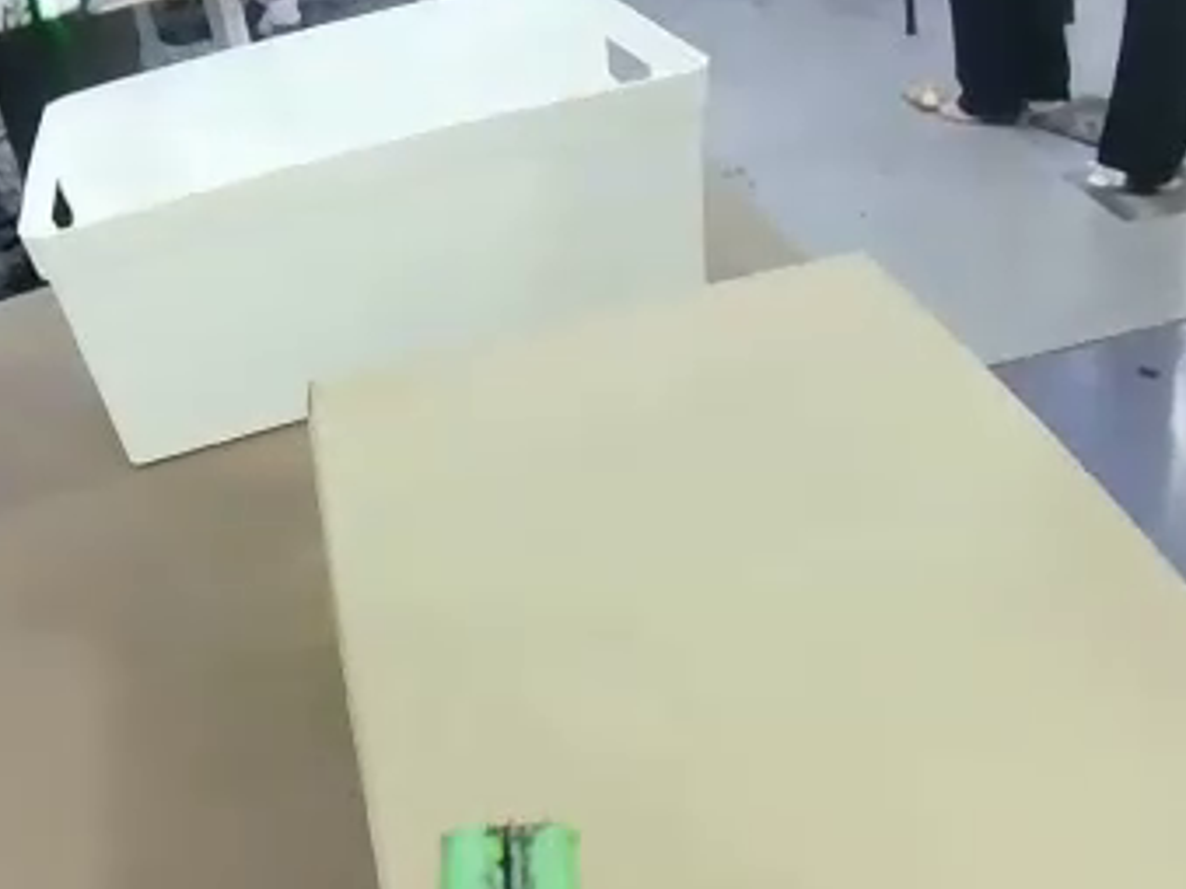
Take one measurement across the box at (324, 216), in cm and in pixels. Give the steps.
Actual size ~ 32.9 cm
Endpoints: (62, 293), (700, 106)
Apparent size = sqrt((700 - 62)**2 + (293 - 106)**2) = 665 px
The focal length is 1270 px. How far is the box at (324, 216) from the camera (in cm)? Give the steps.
Distance = focal length * actual size / apparent size = 1270 * 32.9 / 665 = 62.8 cm
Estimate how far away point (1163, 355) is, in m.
2.20
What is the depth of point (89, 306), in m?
0.61
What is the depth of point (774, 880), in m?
0.25
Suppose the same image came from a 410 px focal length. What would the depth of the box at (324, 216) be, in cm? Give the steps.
Distance = focal length * actual size / apparent size = 410 * 32.9 / 665 = 20.3 cm
